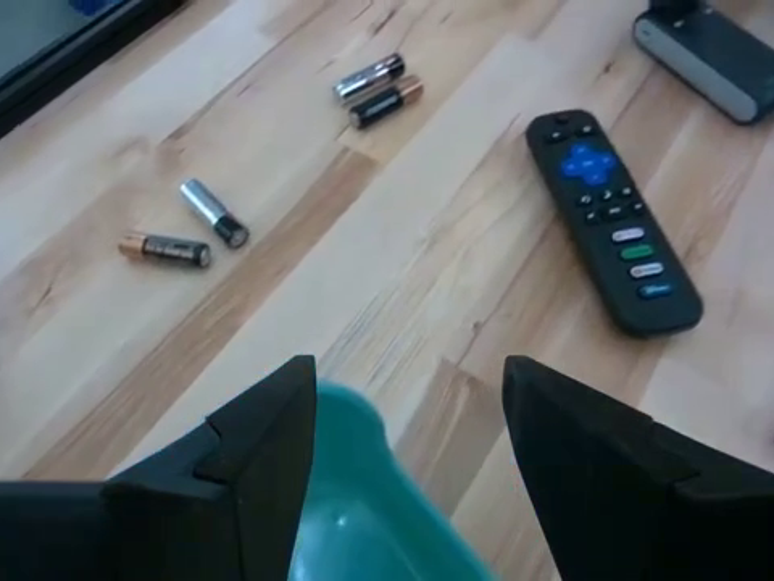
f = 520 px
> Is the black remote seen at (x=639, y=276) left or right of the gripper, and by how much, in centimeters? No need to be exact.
12 centimeters right
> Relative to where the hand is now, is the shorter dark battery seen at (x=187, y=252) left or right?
Left
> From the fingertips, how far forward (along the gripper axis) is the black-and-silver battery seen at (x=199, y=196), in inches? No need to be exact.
8 inches
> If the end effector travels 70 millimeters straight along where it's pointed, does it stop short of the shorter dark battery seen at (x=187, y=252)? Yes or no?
Yes
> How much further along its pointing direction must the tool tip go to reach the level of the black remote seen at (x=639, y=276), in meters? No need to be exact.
0.13 meters
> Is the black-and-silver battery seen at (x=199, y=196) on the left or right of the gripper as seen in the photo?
Left
